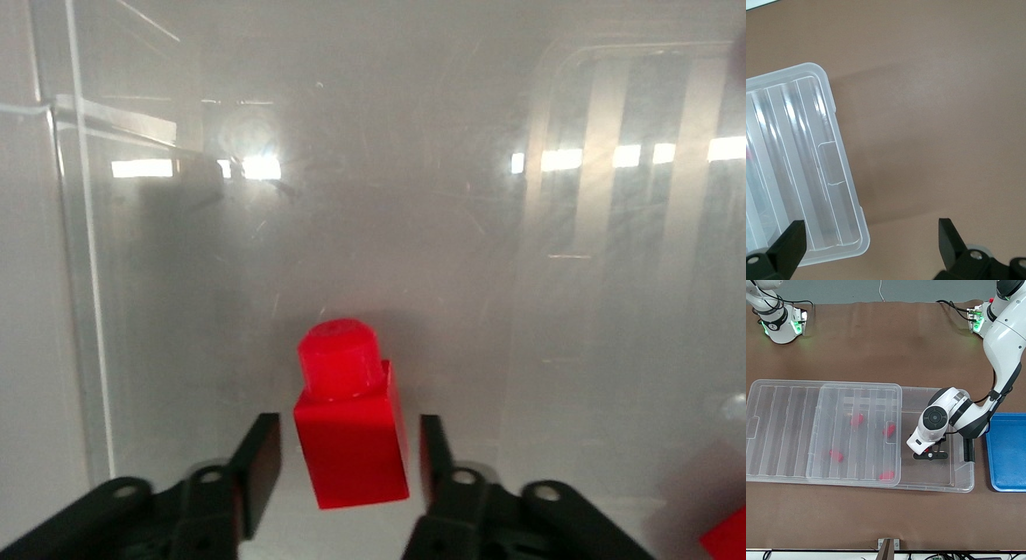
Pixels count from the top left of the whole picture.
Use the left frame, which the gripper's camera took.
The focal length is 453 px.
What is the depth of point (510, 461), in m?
0.17
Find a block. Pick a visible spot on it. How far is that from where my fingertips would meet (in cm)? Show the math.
Where the fingertips would meet: pixel (348, 456), depth ≈ 16.4 cm
Block: pixel (345, 426), depth ≈ 13.7 cm
Ahead = object depth − fingertip depth = 13.7 − 16.4 = -2.7 cm
Right of the fingertips ≈ 0.1 cm
Down from the fingertips ≈ -1.9 cm
Straight-line distance = √(ahead² + right² + down²) = √((-2.7)² + 0.1² + (-1.9)²) = 3.3 cm
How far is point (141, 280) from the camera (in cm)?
16.9
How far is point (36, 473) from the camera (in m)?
0.19
